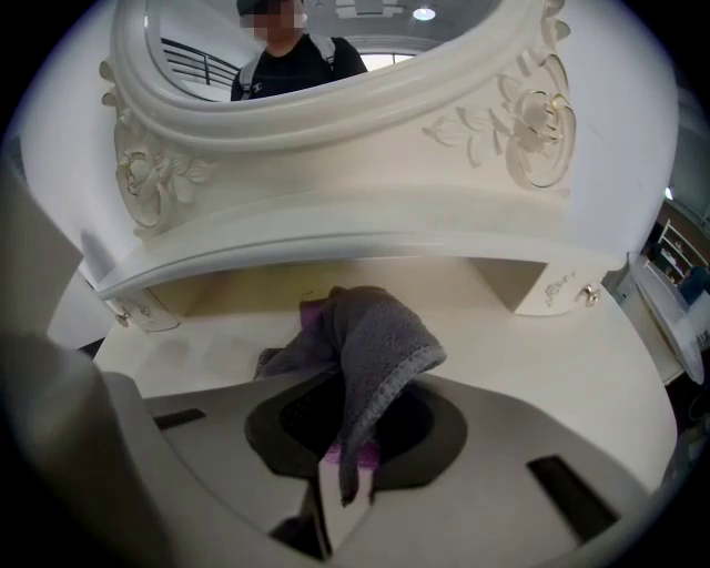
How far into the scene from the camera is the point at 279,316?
6.18 inches

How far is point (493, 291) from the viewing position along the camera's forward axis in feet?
0.50

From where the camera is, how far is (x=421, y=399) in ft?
0.21

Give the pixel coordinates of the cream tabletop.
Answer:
[576,365]

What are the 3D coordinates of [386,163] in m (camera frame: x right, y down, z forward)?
(0.028, -0.117, 0.143)

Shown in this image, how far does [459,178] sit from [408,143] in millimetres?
66

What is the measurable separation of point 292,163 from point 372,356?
0.18 meters

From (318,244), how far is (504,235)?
0.10 meters

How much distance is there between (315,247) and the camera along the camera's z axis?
79mm

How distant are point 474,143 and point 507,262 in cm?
12.4

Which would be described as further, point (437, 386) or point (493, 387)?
point (493, 387)

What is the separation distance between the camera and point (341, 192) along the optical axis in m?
0.15

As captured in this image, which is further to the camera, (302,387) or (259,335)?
(259,335)

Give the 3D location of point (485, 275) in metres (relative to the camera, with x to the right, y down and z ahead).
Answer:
(0.142, -0.009, 0.161)

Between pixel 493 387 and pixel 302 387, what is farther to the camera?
pixel 493 387

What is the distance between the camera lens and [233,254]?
0.08 m

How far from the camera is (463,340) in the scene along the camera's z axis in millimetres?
126

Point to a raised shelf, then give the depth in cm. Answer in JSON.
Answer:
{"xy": [334, 240], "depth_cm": 7.9}

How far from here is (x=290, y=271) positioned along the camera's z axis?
20.5 centimetres
